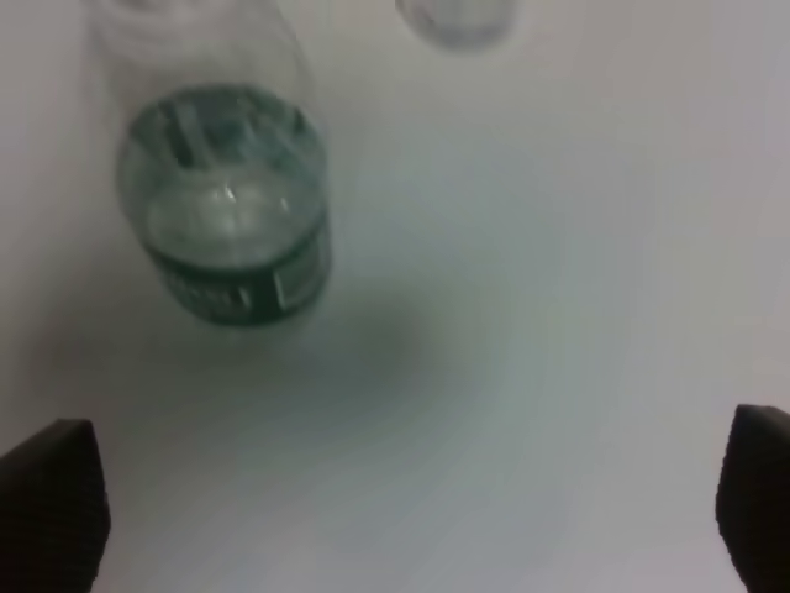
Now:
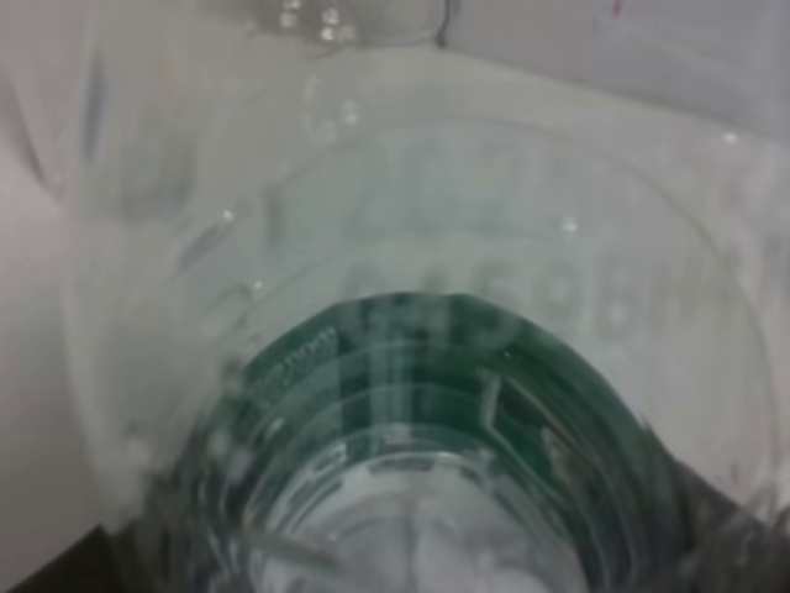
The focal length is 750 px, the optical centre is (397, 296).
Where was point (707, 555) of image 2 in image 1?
on the gripper
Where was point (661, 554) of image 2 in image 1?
on the gripper
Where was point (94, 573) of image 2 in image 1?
on the gripper
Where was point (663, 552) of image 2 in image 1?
on the gripper
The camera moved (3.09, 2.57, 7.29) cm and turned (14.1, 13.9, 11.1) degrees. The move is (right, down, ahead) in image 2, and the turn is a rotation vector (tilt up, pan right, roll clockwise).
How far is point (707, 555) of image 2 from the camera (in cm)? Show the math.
Match in image 1: it moves with the camera, so can't triangulate
Depth by eye ≈ 10.2 cm
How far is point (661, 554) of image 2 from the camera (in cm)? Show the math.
Match in image 1: it moves with the camera, so can't triangulate
Depth by eye ≈ 11.5 cm
